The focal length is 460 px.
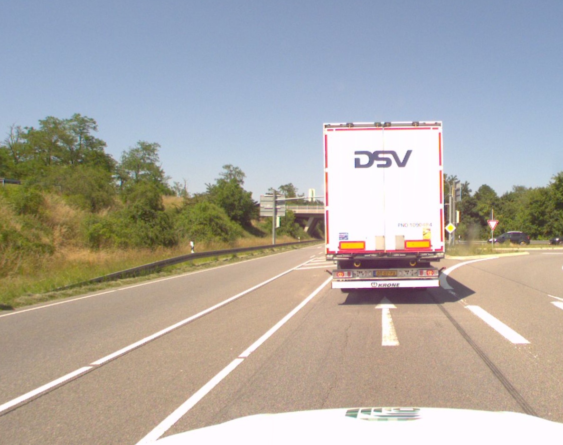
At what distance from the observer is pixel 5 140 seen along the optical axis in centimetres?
5850

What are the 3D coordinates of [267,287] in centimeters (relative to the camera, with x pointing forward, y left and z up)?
(1414, 27, -192)

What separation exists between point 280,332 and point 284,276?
1017cm

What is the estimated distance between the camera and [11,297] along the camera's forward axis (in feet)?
41.2

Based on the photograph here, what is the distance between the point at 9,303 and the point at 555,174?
55184 millimetres

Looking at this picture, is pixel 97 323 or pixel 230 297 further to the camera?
pixel 230 297

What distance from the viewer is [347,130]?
9.89 metres

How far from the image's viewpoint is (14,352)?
23.5 ft

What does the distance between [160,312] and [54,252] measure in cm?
1413

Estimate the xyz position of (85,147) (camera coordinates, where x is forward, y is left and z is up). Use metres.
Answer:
(72.99, 26.62, 10.37)

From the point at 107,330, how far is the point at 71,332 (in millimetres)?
559

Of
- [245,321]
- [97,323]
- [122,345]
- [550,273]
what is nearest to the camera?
[122,345]

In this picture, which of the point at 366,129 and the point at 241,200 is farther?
the point at 241,200

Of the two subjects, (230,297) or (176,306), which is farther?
(230,297)

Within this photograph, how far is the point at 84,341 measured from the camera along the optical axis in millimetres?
7625

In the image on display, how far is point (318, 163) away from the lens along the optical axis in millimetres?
9947

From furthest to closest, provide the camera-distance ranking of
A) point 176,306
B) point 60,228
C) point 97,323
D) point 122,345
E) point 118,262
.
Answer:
point 60,228 → point 118,262 → point 176,306 → point 97,323 → point 122,345

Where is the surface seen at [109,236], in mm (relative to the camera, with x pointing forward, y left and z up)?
(28369, 9180, -833)

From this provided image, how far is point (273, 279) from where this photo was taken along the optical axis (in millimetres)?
16537

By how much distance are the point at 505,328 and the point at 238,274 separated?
13.6m

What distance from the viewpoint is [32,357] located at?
6.73 metres

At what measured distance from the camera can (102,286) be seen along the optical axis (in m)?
15.8

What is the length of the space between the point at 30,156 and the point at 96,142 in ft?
26.6
